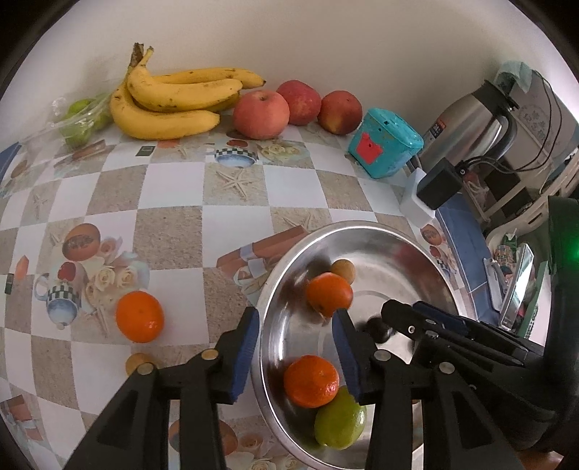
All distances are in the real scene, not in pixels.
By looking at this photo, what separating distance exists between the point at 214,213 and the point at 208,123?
12.6 centimetres

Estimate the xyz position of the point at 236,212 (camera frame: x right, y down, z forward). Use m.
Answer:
(-0.053, -0.039, 0.200)

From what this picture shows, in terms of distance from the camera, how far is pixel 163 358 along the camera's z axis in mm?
130

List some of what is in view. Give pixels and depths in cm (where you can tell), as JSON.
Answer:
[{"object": "counter", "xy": [174, 206], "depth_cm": 18.2}, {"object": "bananas", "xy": [170, 105], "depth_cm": 18.5}, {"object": "kettle", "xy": [470, 123]}]

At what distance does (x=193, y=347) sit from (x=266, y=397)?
66 millimetres

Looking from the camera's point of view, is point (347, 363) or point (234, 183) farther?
point (234, 183)

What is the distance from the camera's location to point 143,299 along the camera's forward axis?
12.1 centimetres

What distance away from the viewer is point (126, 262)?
5.84 inches

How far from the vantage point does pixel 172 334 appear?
0.140 m

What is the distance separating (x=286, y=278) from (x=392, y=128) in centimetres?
23.2

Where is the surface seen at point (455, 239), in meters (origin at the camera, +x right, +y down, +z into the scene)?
(0.280, -0.026, 0.311)

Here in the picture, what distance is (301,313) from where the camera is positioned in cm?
17.7

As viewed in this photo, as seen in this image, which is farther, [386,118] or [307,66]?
[307,66]

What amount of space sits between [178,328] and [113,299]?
6.2cm

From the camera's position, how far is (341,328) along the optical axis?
0.102 meters

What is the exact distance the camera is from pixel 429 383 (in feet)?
0.203

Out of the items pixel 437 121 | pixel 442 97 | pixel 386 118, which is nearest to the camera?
pixel 386 118

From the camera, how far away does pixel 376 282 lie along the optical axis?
0.215 metres
